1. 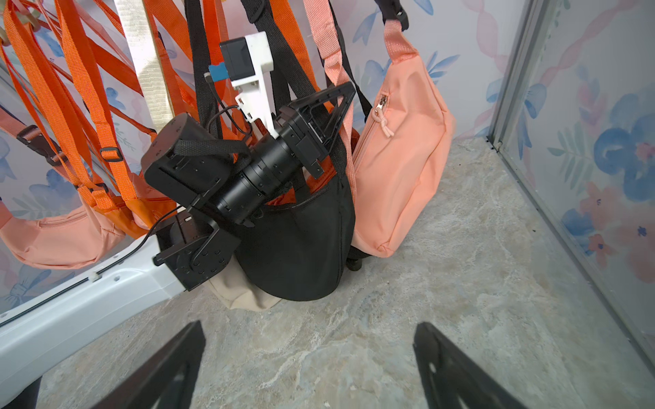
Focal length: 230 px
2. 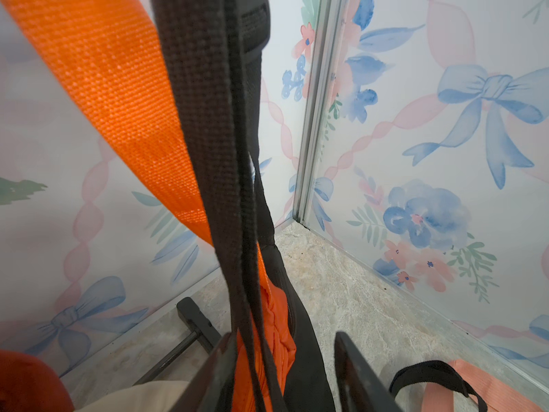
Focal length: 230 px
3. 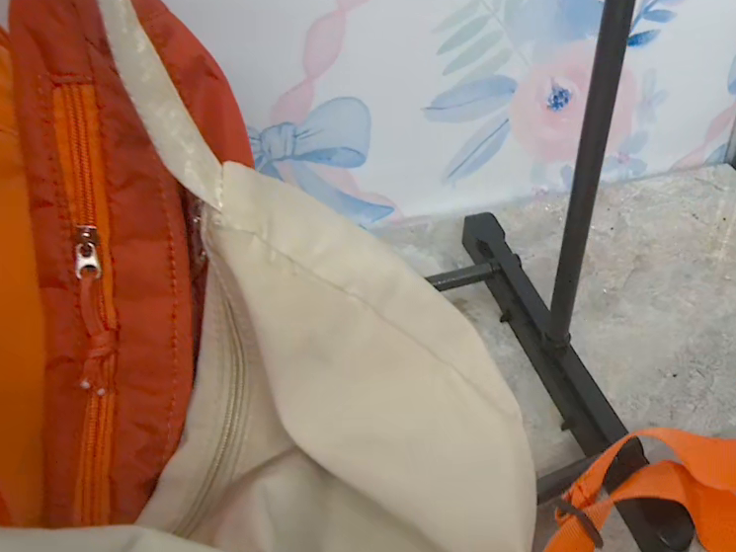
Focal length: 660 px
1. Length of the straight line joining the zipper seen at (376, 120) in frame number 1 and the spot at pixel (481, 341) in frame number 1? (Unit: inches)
Around 13.1in.
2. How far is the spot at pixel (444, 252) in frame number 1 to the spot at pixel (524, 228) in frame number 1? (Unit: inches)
Around 5.7in.
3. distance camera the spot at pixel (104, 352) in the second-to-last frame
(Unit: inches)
Around 14.7in.
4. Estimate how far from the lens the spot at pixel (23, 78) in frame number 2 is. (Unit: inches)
Around 8.5in.
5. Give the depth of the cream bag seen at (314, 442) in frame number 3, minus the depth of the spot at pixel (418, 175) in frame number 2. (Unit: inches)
-3.0in.
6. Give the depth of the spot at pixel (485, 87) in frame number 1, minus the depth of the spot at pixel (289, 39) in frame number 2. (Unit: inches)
5.0in.
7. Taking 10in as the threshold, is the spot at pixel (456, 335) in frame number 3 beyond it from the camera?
Yes.
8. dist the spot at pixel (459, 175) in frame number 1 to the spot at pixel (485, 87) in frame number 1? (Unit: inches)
Around 8.0in.
